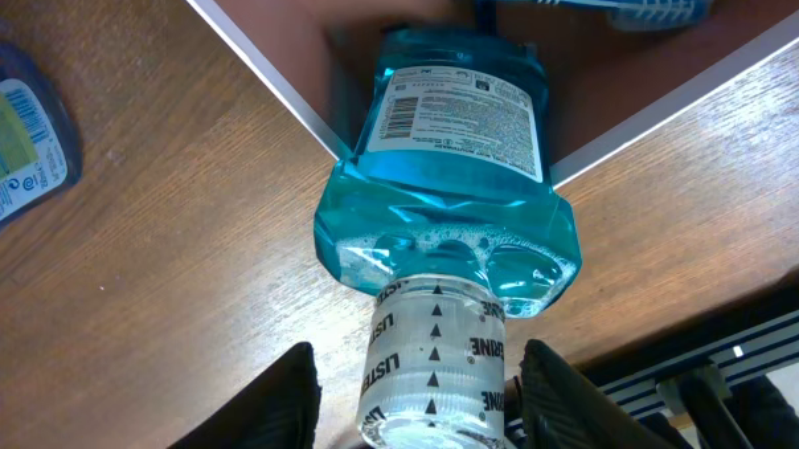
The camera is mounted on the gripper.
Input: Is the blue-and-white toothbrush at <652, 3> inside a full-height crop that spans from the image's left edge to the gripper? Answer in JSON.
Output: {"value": "no"}
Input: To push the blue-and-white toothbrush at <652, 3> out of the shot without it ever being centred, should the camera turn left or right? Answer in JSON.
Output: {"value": "left"}
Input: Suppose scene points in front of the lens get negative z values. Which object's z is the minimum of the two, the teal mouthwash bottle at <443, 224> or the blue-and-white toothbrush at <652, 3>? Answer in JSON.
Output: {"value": "the blue-and-white toothbrush"}
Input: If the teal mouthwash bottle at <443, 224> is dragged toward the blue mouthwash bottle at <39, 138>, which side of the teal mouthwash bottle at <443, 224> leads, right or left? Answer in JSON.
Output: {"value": "left"}
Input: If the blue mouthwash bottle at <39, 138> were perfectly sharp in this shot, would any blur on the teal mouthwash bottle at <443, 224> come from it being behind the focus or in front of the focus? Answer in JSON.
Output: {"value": "in front of the focus"}
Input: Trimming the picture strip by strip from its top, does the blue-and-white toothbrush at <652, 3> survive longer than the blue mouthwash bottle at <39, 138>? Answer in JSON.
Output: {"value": "no"}
